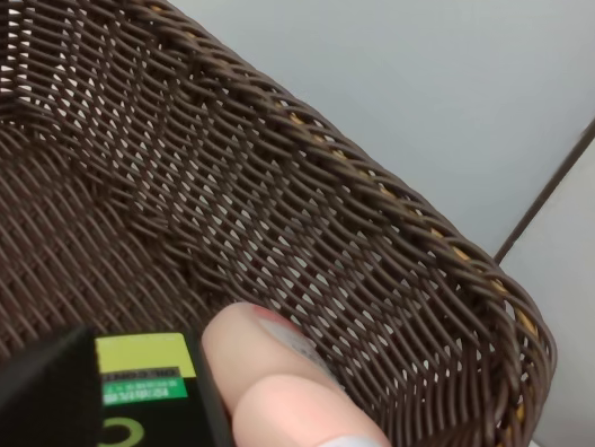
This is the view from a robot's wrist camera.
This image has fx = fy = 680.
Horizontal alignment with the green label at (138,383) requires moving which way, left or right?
left
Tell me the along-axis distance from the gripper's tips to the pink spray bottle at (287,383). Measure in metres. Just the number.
0.060
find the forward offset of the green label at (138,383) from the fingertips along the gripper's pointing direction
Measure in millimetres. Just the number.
73
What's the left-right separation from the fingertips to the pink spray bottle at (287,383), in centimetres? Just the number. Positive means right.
-2.1
